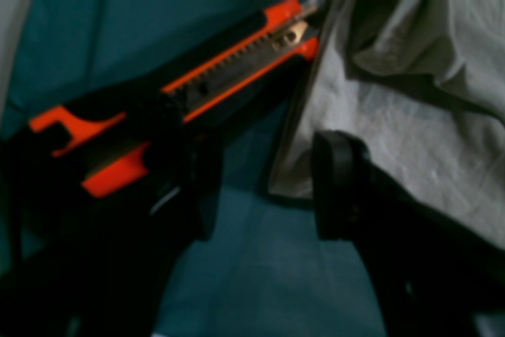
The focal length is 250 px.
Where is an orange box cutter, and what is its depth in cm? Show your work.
Pixel: (84, 134)
Edge pixels: (33, 173), (317, 41)
Span in pixels = sqrt((317 - 33)**2 + (173 - 41)**2) = 313 px
Real span ~ 13.5 cm
Distance = focal length * real span / span in pixels = 250 * 13.5 / 313 = 10.8 cm
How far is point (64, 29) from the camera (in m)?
0.108
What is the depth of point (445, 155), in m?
0.169
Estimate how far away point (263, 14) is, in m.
0.116
